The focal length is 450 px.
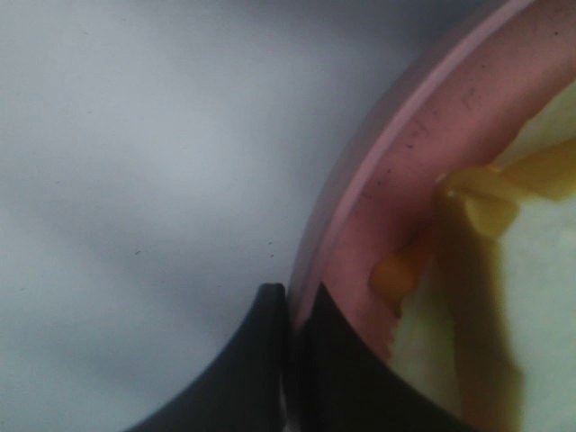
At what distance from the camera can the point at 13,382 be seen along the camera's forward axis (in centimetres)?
23.3

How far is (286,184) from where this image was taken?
25.6 centimetres

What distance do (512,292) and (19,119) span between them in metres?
0.211

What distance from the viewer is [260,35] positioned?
0.234 metres

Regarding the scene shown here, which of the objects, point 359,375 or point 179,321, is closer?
point 359,375

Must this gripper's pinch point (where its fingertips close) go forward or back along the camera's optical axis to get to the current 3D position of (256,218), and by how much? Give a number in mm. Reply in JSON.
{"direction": "forward", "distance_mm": 135}

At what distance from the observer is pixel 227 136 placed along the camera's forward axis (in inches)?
9.44

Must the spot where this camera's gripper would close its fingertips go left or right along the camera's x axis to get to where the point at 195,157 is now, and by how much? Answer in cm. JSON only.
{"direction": "left", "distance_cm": 4.9}

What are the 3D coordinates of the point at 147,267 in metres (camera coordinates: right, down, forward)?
(-0.075, 0.037, 0.241)

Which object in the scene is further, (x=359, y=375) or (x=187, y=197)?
(x=187, y=197)

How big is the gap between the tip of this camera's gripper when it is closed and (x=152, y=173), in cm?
13.9

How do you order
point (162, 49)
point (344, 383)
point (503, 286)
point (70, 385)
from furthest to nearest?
1. point (70, 385)
2. point (162, 49)
3. point (503, 286)
4. point (344, 383)

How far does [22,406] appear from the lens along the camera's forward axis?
0.237 m

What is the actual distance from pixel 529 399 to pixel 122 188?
193 millimetres

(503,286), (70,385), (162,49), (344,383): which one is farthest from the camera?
(70,385)

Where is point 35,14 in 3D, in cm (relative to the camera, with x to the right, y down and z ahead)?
(-11.2, -8.2, 20.1)

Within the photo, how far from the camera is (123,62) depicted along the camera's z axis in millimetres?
216

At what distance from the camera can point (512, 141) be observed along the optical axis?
0.117 meters

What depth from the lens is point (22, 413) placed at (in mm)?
238

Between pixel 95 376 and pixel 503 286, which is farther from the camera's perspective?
pixel 95 376

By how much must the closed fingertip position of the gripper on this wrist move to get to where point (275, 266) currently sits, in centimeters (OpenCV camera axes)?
(-0.7, 0.9, 14.6)

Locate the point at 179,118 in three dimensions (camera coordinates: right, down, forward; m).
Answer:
(-0.055, -0.041, 0.230)

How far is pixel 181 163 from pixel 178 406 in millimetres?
181

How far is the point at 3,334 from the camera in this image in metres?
0.226

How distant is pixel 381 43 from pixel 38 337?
24.1 cm

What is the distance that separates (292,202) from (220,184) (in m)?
0.044

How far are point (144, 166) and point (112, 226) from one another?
0.114ft
